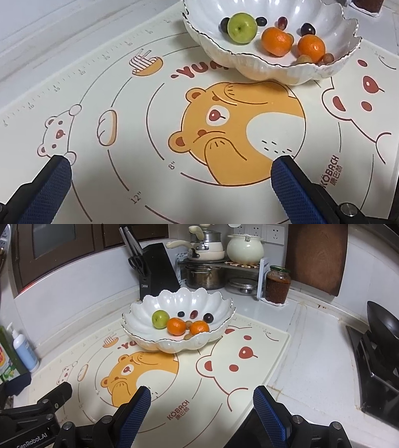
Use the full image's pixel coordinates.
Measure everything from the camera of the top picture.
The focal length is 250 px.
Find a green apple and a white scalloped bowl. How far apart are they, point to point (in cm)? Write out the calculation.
Green apple: at (241, 27), depth ≈ 36.2 cm
White scalloped bowl: at (296, 6), depth ≈ 42.7 cm
Gap in the image plane ≈ 15.4 cm
Depth gap = 42.7 − 36.2 = 6.5 cm
Straight-line distance = √(gap in the image plane² + depth gap²) = √(15.4² + 6.5²) = 16.7 cm
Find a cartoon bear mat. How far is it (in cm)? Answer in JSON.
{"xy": [133, 217], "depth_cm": 21.0}
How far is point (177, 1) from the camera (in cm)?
55.6
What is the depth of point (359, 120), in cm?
26.0
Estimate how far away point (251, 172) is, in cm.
23.5
